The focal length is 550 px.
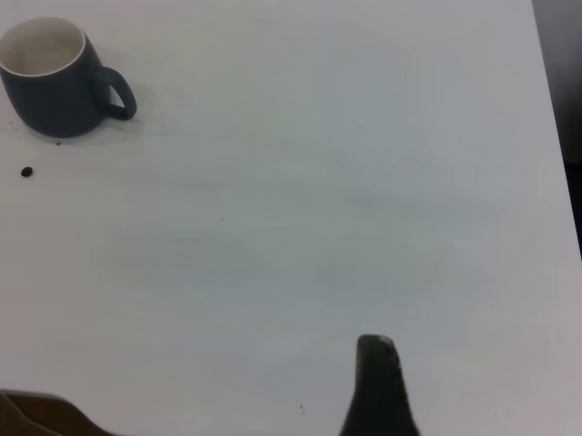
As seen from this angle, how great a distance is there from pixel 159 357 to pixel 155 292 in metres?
0.057

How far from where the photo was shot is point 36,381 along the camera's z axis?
443mm

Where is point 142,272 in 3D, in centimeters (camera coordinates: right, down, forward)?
(-12.7, 4.5, 49.1)

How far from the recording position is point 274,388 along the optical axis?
1.467ft

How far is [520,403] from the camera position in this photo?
1.470 ft

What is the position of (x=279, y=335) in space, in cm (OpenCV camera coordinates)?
(-0.5, 9.6, 46.8)

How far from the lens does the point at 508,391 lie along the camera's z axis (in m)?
0.453

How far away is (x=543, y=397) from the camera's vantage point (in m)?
0.451

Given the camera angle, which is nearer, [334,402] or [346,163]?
[334,402]

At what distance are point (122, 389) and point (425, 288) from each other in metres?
0.269

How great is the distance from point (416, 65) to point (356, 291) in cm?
28.2

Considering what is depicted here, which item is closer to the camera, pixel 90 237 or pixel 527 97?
pixel 90 237

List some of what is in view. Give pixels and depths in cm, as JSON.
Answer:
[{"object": "grey cup", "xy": [55, 77], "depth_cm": 48.4}]

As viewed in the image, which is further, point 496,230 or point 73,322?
point 496,230

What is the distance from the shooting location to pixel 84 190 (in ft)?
1.735

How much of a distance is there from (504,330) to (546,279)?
0.068 meters

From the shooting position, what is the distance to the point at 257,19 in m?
0.646

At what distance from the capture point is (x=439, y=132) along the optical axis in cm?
57.7
